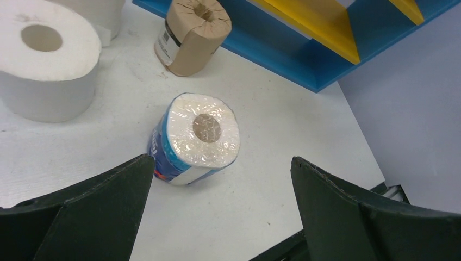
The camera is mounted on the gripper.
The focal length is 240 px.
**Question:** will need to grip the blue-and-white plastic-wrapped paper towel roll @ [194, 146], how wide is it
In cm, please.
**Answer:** I'd estimate 13.1 cm.

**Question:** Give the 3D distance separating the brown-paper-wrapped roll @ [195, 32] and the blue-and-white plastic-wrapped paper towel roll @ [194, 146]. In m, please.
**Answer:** I get 0.187 m.

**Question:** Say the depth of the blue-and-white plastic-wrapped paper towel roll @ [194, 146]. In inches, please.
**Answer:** It's roughly 11.2 in from the lens.

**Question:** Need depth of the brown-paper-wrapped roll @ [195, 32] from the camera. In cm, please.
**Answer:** Depth: 36.0 cm.

